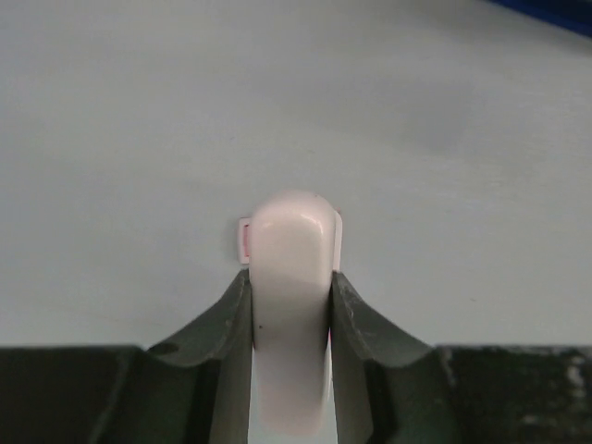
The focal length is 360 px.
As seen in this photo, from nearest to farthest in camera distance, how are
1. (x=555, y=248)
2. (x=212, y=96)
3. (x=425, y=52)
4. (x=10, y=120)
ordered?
(x=555, y=248), (x=425, y=52), (x=212, y=96), (x=10, y=120)

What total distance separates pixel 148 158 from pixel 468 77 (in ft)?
0.906

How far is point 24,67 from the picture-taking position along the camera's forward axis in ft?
1.148

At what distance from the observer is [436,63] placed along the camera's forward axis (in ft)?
0.932

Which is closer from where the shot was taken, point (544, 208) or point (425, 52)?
point (544, 208)

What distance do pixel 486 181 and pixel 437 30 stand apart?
0.127 m

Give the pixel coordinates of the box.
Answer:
(243,238)

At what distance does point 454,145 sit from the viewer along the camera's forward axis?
0.914 feet

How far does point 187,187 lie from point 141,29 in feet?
0.513

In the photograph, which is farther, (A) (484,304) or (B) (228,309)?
(A) (484,304)

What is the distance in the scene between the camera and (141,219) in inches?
12.62

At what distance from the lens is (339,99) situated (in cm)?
29.6

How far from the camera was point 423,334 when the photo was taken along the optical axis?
0.904 ft

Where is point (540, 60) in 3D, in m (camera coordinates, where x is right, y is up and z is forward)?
(0.182, 0.124, 0.270)

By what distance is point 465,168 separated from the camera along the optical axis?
0.276m

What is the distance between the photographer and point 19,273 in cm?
33.9

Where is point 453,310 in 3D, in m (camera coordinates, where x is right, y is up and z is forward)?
(0.117, -0.065, 0.272)

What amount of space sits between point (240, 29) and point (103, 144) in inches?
6.41
